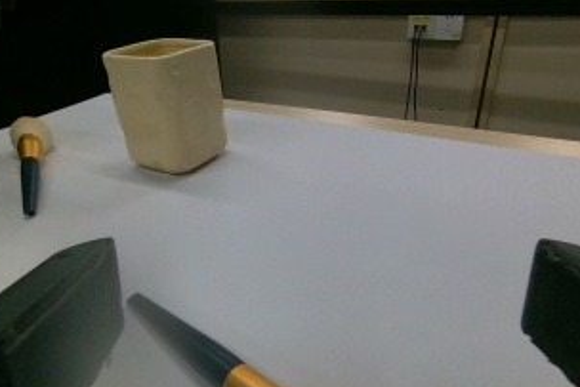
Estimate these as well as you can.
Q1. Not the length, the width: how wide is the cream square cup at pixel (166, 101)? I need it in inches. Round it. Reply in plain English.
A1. The cream square cup at pixel (166, 101) is approximately 4 in in width.

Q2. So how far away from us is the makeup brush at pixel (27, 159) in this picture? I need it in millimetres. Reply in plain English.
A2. Looking through the camera, the makeup brush at pixel (27, 159) is about 405 mm away.

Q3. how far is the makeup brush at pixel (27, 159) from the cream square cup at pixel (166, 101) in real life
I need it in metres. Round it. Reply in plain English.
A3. The estimated distance from the makeup brush at pixel (27, 159) to the cream square cup at pixel (166, 101) is 0.17 m.

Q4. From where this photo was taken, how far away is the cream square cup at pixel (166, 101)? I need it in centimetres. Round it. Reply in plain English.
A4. The depth of the cream square cup at pixel (166, 101) is 35 cm.

